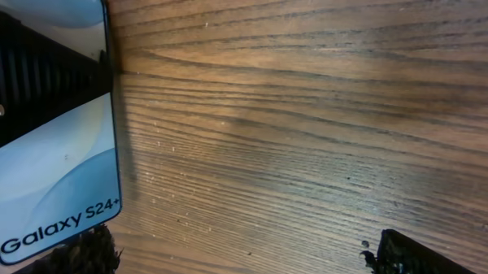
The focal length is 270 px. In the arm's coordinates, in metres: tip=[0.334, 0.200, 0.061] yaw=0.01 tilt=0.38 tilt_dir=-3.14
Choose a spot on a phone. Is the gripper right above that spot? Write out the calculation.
Phone: pixel (57, 194)
Going straight down, the gripper lands at: (296, 159)
Gap right in the image ≈ -0.140 m
Gap up in the image ≈ -0.028 m
Image right, in the arm's axes = (cos(yaw), sin(yaw)) = (cos(0.01), sin(0.01)) = (1.000, 0.010)
Image up, in the arm's axes = (-sin(yaw), cos(yaw)) = (-0.010, 1.000)
Move = gap right × image right + gap up × image up = -0.140 × (1.000, 0.010) + (-0.028) × (-0.010, 1.000) = (-0.140, -0.029) m
Goal = tip + move = (0.334, 0.200) + (-0.140, -0.029) = (0.194, 0.171) m
Length of the move = √((-0.140)² + (-0.029)²) = 0.143 m
Lined up (within 0.02 m)? 0.143 ≥ 0.02, so no
